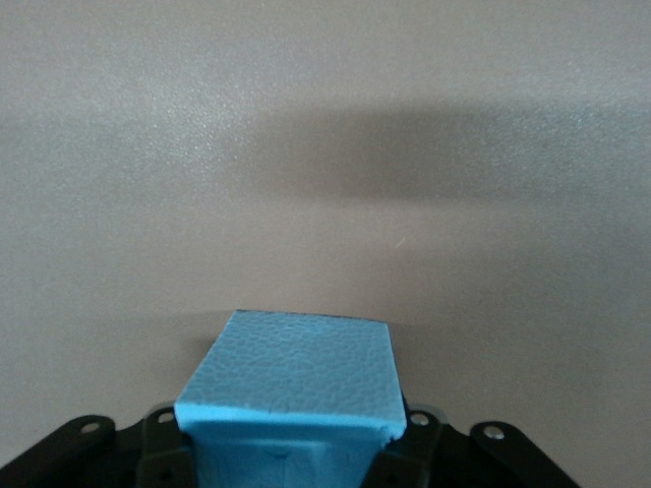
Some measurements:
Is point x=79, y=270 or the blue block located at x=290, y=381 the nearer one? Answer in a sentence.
When point x=79, y=270 and the blue block located at x=290, y=381 are compared by distance to the camera, the closer is the blue block located at x=290, y=381.
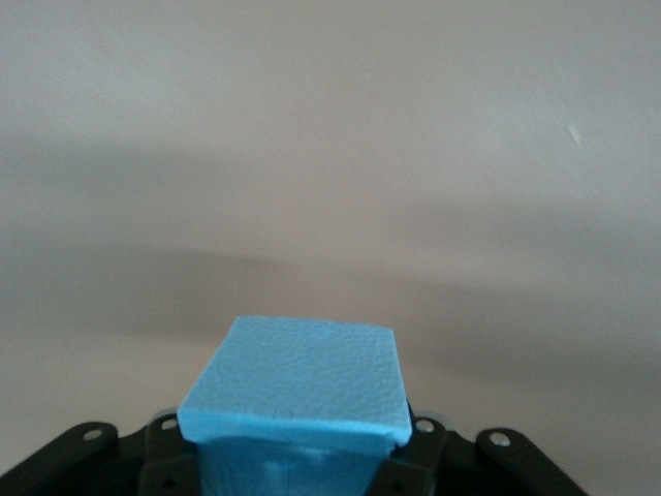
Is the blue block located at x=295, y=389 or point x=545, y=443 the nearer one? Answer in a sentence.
When the blue block located at x=295, y=389 and point x=545, y=443 are compared by distance to the camera, the closer is the blue block located at x=295, y=389.
